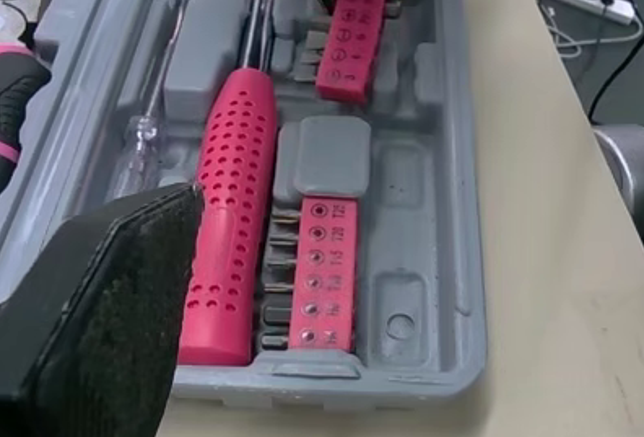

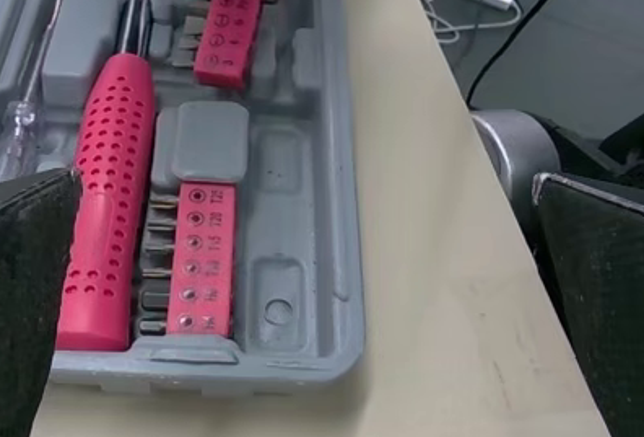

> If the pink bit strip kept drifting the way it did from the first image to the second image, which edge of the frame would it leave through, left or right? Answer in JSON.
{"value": "left"}
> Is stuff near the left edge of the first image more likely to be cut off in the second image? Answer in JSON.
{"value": "yes"}
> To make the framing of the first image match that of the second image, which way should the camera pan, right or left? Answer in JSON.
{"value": "right"}
